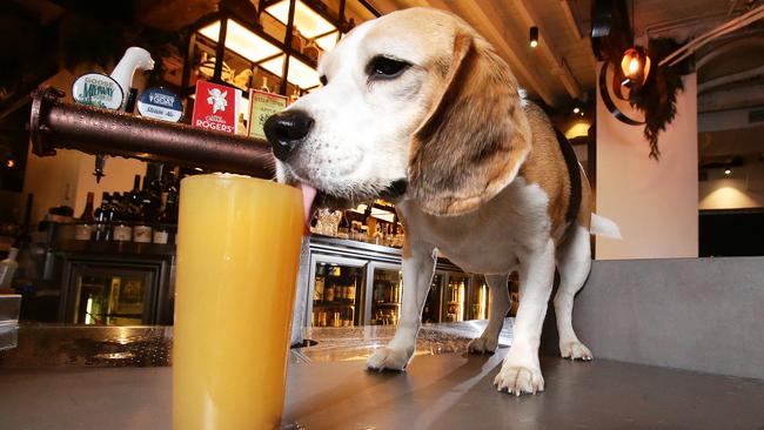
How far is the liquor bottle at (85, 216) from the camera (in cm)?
297.9
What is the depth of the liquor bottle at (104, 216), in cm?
343.6
